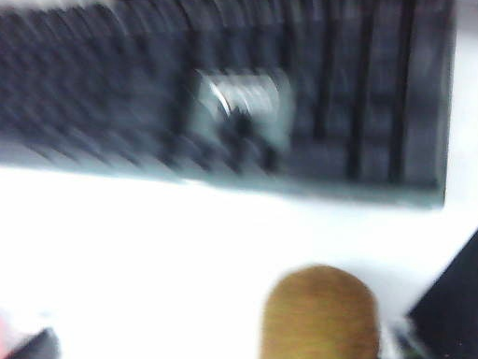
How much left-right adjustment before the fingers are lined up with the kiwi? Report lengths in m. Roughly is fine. right 0.03 m
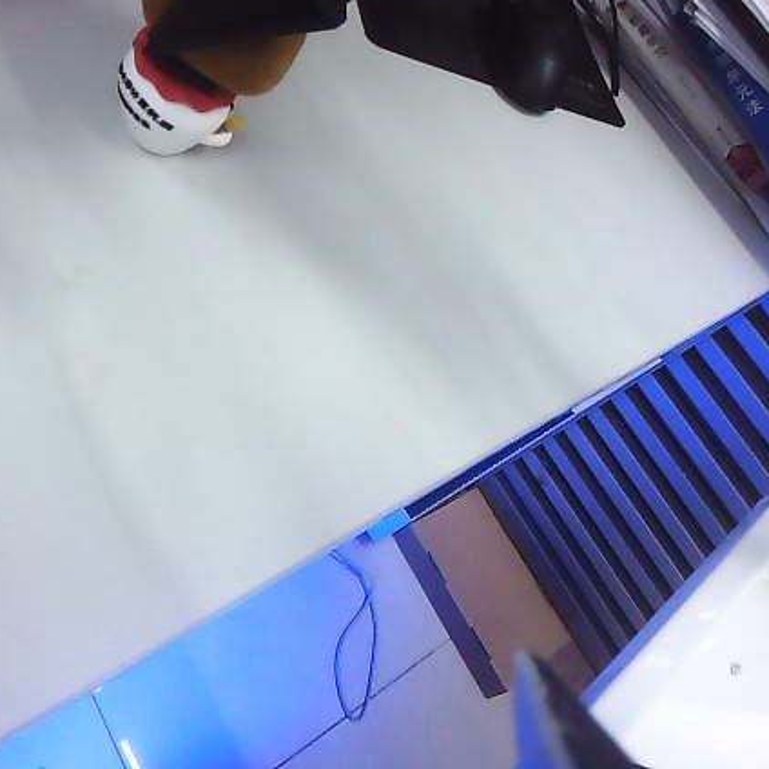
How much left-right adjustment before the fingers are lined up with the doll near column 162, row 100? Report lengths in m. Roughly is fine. left 0.07 m
